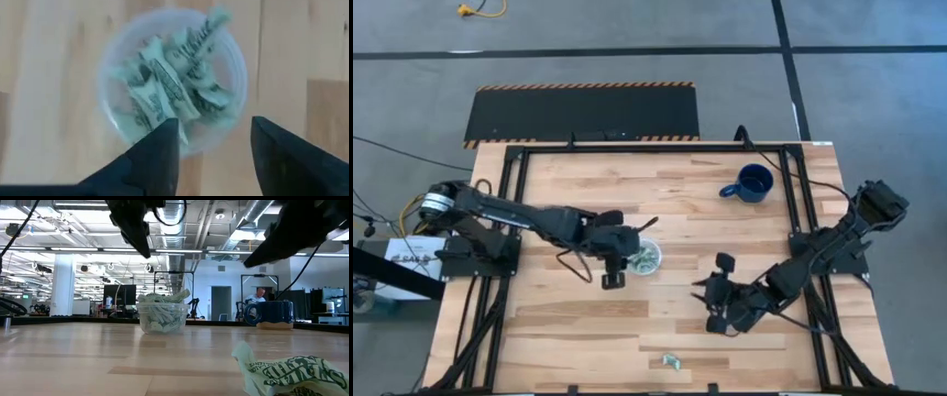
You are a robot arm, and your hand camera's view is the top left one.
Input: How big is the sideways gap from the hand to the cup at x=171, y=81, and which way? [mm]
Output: 24 mm left
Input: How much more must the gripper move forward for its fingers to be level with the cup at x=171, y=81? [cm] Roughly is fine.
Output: 8 cm
